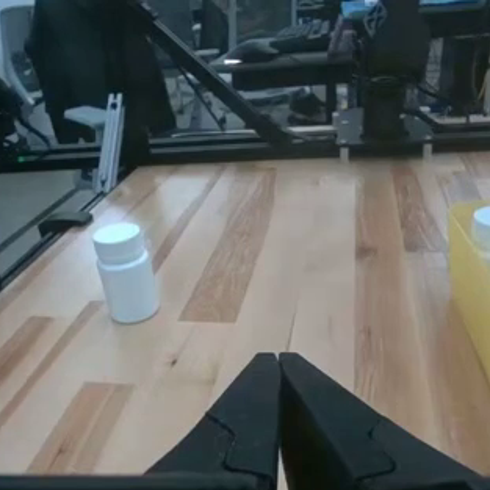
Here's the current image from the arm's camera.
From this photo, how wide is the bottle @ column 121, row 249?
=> 3.9 cm
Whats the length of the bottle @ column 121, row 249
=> 7.7 cm
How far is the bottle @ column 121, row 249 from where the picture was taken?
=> 36.9 cm
